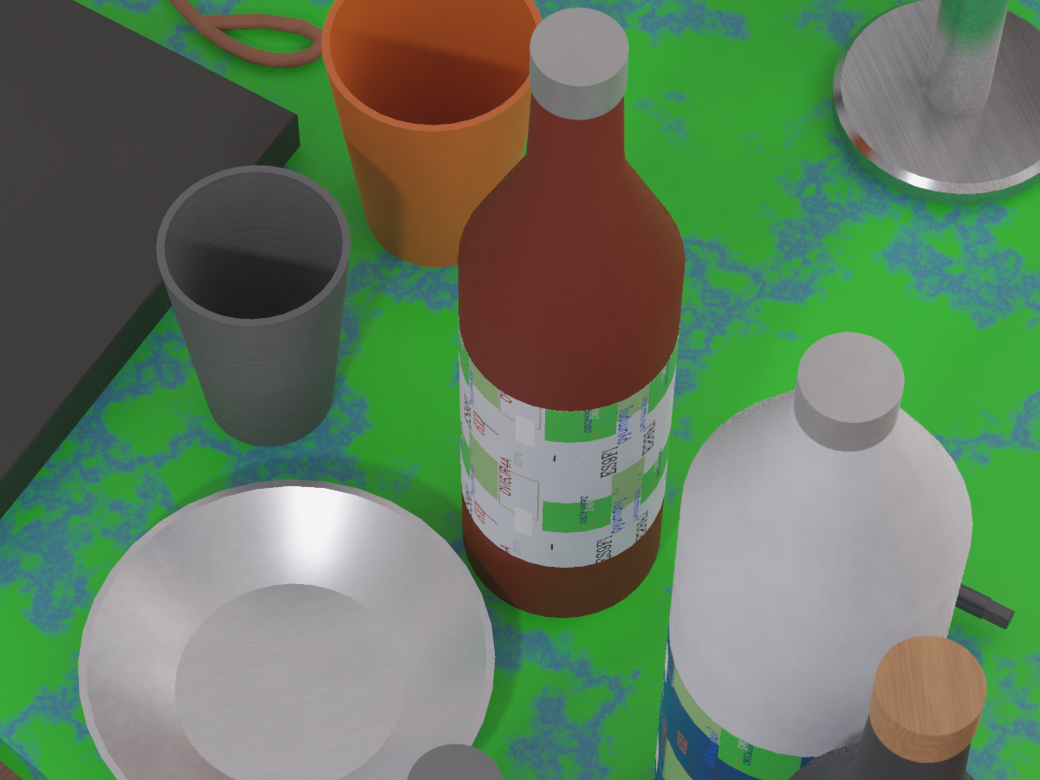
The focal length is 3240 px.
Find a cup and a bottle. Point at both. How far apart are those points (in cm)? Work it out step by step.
Cup: pixel (429, 86), depth: about 130.1 cm
Bottle: pixel (805, 568), depth: about 94.3 cm
Offset in the image plane: about 21.1 cm
Depth offset = 130.1 - 94.3 = 35.8 cm
Total distance = sqrt(offset in the image plane^2 + depth offset^2) = sqrt(21.1^2 + 35.8^2) = 41.6 cm
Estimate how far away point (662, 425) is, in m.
1.139
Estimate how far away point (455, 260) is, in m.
1.300
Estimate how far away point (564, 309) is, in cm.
105.2
